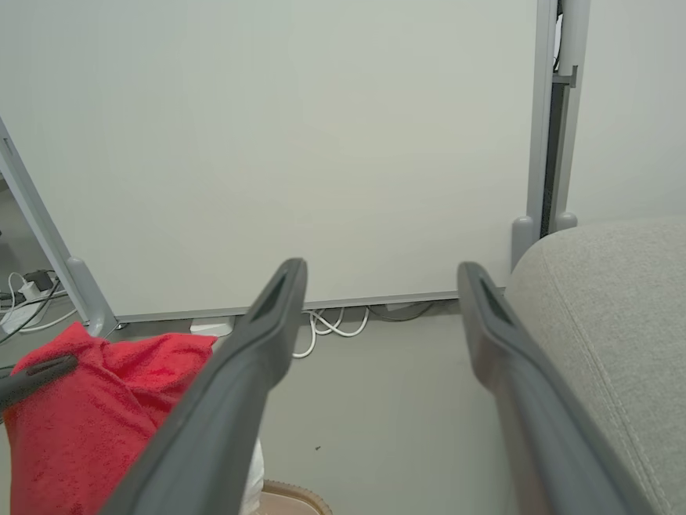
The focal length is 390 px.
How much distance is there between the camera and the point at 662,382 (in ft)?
0.740

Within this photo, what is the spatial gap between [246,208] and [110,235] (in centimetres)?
30.6

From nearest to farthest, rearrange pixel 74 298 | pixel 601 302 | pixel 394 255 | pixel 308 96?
pixel 601 302 → pixel 308 96 → pixel 394 255 → pixel 74 298

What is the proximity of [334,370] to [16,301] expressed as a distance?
1.063 m

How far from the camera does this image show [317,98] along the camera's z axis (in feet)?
2.093

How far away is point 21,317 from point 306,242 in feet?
3.078

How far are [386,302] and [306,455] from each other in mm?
336

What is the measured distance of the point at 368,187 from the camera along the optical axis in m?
0.704

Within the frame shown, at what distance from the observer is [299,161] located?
69.8 cm

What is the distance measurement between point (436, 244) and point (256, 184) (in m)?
0.361

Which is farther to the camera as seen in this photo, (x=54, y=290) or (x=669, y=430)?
(x=54, y=290)

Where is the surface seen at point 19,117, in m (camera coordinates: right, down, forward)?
(-0.583, -0.253, 0.730)

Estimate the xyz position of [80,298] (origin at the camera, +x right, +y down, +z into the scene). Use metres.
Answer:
(-0.686, 0.106, 1.070)

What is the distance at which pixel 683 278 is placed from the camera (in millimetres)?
290

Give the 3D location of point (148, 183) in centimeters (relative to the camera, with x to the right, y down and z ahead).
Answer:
(-36.5, -14.1, 76.0)

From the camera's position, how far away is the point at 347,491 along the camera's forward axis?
22.06 inches

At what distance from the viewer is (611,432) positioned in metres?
0.228

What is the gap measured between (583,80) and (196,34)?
0.617m

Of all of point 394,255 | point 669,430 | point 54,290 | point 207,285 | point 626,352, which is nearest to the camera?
point 669,430

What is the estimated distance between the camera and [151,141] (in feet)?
2.356

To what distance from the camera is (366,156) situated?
0.675 meters

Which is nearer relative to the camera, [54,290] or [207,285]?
[207,285]

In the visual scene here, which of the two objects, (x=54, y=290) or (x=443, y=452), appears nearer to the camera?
(x=443, y=452)
